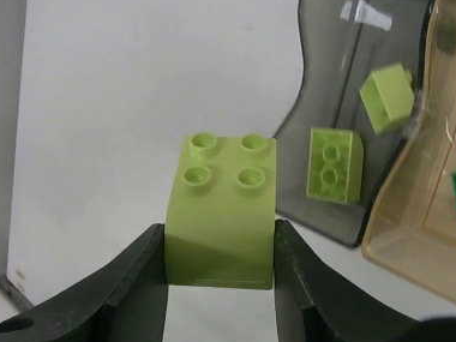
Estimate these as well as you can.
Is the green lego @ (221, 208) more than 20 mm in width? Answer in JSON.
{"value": true}
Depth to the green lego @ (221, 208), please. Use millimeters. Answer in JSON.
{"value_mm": 138}
